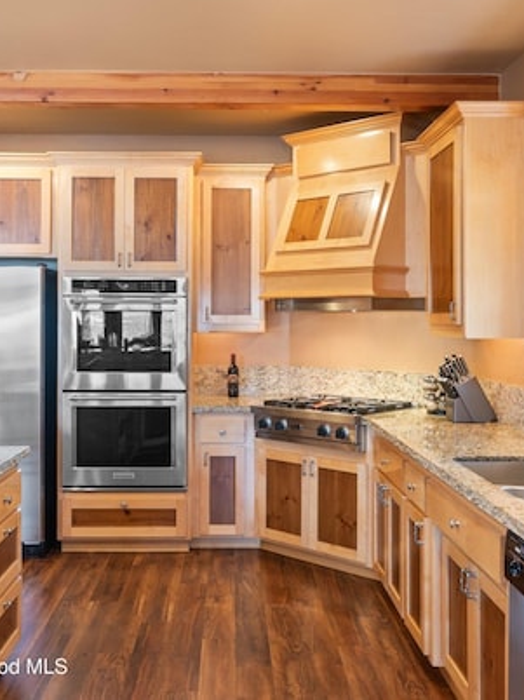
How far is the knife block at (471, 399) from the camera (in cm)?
349.6
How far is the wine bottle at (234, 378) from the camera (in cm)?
472.7
